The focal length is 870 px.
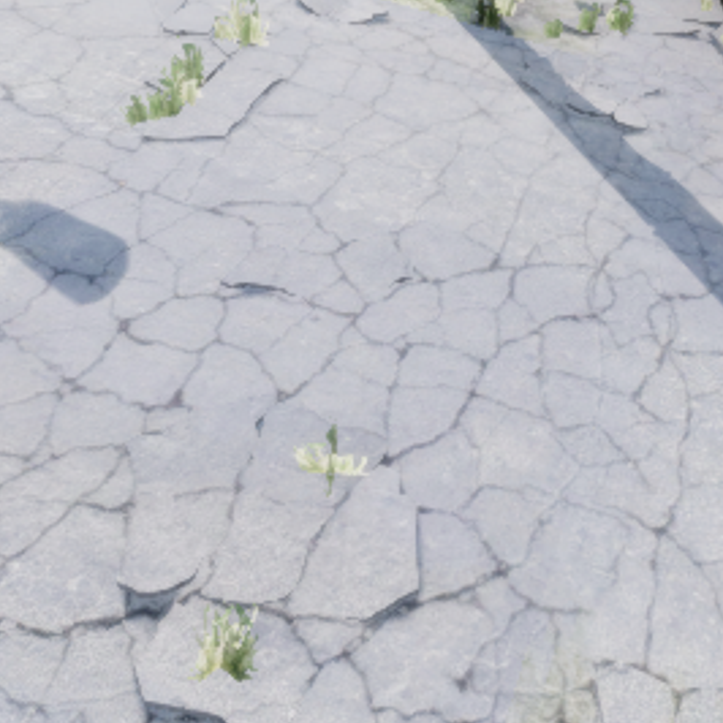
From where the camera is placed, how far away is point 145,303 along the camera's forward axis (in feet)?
21.8

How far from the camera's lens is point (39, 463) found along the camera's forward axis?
5.67 meters

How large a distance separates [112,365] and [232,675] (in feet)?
7.56

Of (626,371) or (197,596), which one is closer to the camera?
(197,596)

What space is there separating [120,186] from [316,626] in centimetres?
425

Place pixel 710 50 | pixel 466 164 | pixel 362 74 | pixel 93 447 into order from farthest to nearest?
pixel 710 50 > pixel 362 74 > pixel 466 164 > pixel 93 447

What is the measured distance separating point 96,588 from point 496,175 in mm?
4877

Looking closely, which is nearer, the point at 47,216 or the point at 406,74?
the point at 47,216

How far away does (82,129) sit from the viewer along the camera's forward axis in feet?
26.9

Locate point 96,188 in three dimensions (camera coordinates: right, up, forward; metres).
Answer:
(-2.12, 1.48, 7.57)

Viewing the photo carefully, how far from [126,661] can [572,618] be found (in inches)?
89.5

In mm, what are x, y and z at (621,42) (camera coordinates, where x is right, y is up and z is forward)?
(3401, 4198, 10552)

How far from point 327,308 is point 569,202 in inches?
106

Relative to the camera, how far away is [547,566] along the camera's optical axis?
5244 millimetres

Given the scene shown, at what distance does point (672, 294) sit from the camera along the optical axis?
6987 millimetres

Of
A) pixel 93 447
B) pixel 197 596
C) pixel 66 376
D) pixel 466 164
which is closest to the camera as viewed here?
pixel 197 596

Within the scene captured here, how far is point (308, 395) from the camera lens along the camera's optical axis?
6089 millimetres

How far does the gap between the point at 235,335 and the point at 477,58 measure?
5.28 meters

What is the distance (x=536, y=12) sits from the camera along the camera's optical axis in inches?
434

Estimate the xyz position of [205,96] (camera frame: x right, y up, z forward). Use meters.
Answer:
(-1.50, 2.65, 8.68)

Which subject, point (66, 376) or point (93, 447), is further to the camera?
point (66, 376)

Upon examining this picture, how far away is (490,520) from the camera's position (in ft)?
17.9

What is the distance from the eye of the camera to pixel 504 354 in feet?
21.1
